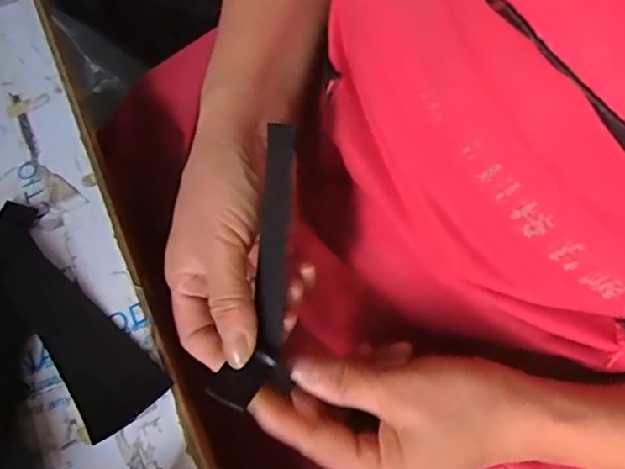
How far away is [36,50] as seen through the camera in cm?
38.6

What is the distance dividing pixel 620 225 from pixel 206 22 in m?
0.689

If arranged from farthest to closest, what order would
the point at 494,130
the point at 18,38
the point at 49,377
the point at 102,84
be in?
the point at 102,84 → the point at 18,38 → the point at 49,377 → the point at 494,130

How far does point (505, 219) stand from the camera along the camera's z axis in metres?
0.250

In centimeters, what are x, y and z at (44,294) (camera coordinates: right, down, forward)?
(-15.9, 3.6, 33.0)

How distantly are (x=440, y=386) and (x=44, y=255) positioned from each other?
0.242 metres

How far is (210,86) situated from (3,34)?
20.3 cm

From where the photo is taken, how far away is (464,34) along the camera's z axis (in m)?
0.237

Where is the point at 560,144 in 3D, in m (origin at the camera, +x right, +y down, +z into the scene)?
(0.100, -0.036, 0.224)

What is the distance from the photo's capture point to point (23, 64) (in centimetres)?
38.4

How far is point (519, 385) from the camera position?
26.6 cm

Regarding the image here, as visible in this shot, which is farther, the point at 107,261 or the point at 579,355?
the point at 107,261

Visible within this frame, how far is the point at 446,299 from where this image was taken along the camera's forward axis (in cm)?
29.6

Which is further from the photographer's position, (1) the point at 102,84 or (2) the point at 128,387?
(1) the point at 102,84

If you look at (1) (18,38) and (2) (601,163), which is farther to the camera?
(1) (18,38)

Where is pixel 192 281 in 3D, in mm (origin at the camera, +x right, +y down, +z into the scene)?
(-64, 26, 299)

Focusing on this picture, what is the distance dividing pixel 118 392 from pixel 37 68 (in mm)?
231

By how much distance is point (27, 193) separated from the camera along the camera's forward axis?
352 mm

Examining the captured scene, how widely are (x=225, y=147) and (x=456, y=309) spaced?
5.80 inches

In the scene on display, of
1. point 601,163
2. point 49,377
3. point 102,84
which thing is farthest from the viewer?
point 102,84

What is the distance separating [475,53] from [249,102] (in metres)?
0.118

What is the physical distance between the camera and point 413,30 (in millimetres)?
258

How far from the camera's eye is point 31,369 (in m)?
0.316
